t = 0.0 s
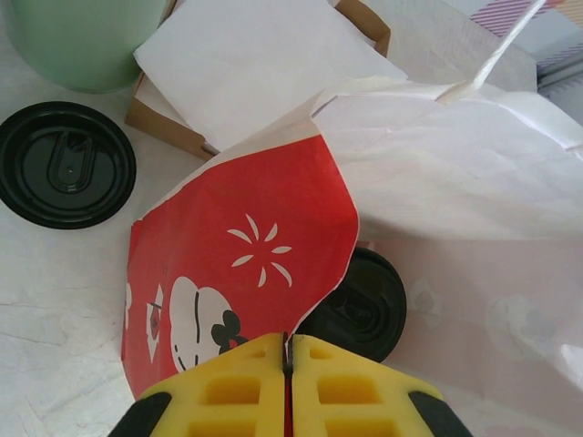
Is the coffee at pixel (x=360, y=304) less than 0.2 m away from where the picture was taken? No.
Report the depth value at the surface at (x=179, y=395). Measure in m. 0.063 m.
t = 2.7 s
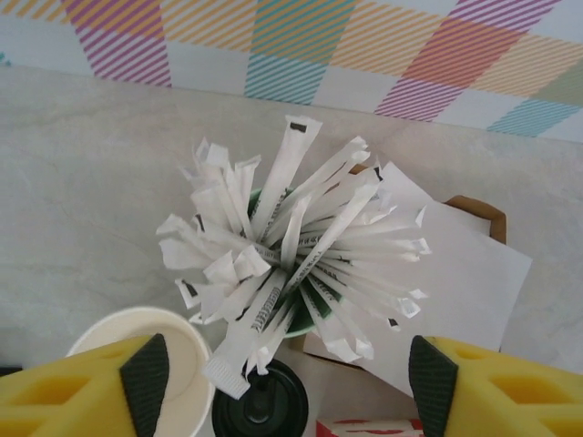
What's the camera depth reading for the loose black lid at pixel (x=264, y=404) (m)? 0.345 m.
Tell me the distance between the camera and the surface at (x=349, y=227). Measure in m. 0.235 m.
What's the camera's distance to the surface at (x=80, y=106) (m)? 0.407 m.
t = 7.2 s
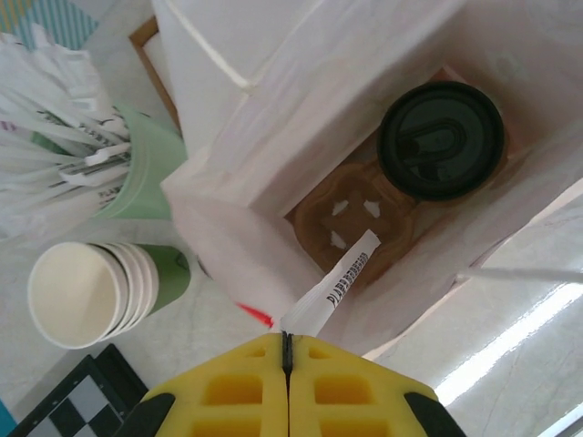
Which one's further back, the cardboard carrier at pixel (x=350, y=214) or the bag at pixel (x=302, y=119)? The cardboard carrier.
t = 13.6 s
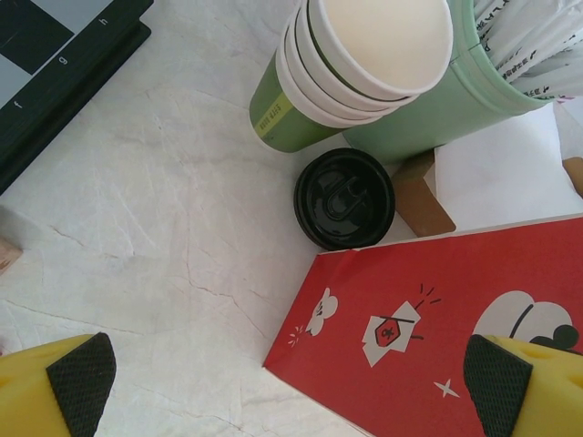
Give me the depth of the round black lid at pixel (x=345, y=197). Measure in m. 0.324 m.
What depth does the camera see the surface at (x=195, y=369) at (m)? 0.272 m.
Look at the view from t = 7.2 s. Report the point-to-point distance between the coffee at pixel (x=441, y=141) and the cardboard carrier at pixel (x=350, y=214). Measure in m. 0.132 m.
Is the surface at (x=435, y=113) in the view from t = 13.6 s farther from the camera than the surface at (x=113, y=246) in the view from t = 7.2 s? No.
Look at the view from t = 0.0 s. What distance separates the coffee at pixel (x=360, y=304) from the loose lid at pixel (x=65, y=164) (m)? 0.237 m.
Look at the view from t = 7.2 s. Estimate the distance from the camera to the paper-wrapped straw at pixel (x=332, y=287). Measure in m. 0.142 m.
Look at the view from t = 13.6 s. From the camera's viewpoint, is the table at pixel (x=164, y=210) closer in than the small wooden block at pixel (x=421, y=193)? Yes.
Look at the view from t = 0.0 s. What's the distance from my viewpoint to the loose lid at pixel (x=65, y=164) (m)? 0.264 m.
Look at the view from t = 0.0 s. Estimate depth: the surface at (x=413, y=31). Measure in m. 0.495 m.
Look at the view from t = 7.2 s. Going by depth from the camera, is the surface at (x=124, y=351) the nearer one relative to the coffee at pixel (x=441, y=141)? No.
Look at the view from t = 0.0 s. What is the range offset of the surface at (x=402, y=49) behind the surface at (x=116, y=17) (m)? 0.274 m.
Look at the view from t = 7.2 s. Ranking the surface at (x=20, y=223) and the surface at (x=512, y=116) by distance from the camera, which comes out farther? The surface at (x=512, y=116).
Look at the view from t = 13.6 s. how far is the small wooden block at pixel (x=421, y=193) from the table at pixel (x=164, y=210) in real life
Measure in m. 0.224 m.
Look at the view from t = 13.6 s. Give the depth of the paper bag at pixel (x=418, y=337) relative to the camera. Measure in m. 0.173 m.
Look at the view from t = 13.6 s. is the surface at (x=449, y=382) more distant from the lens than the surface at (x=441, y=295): No.
